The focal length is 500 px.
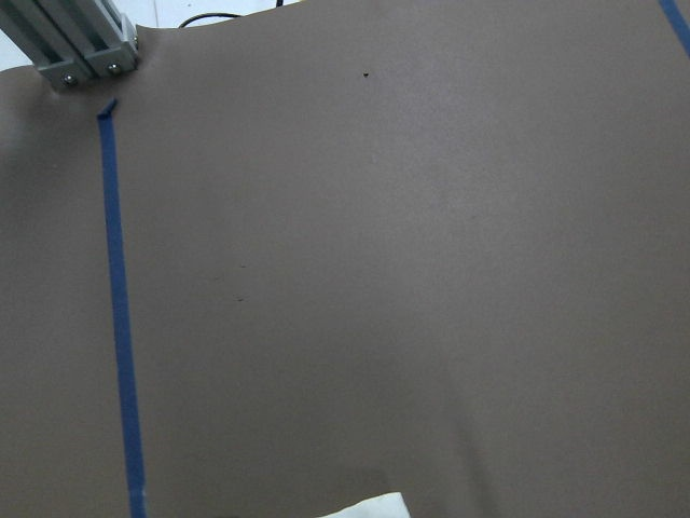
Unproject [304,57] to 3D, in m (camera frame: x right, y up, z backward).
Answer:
(-0.030, 0.143, -0.357)

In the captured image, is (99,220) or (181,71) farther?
(181,71)

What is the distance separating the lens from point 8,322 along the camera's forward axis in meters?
0.310

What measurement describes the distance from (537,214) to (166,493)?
26.7cm

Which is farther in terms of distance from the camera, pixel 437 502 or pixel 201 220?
pixel 201 220

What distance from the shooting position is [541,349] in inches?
10.98

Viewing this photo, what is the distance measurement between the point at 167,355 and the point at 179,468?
0.208ft

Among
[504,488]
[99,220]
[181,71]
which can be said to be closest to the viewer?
[504,488]

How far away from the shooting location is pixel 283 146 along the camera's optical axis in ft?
1.100

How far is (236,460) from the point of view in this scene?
0.897 ft

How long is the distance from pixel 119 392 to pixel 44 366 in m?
0.051

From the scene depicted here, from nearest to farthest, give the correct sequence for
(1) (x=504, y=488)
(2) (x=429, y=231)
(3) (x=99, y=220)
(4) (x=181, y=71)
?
(1) (x=504, y=488) → (2) (x=429, y=231) → (3) (x=99, y=220) → (4) (x=181, y=71)

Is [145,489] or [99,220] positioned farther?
[99,220]

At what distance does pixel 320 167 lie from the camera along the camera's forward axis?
328mm

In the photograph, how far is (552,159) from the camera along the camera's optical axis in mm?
316

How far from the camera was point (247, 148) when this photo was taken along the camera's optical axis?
33.7 centimetres

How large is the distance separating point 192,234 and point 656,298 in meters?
0.280

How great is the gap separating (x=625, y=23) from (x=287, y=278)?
29.2 centimetres

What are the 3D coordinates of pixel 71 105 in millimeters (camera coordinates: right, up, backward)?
(-198, 110, -360)

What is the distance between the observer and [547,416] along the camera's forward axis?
26.7 centimetres

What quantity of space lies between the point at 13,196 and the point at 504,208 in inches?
12.84

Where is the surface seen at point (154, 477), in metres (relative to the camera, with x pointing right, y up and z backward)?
(-0.105, -0.121, -0.274)

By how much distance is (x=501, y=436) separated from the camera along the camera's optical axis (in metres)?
0.266
